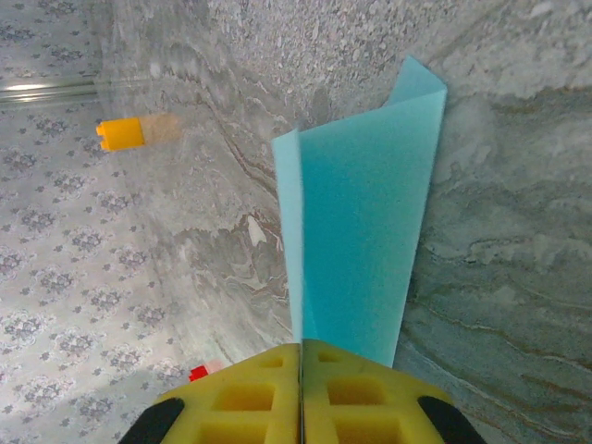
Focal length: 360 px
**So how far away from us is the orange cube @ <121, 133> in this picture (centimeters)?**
Roughly 39.9 cm.

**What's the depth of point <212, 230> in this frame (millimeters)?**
It's about 277 mm away.

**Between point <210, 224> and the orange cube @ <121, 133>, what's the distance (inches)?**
8.1 in

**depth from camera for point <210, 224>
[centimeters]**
Depth: 27.5 cm.

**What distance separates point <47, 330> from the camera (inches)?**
It's roughly 23.9 in from the lens.

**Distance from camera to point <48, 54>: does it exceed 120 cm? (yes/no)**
no

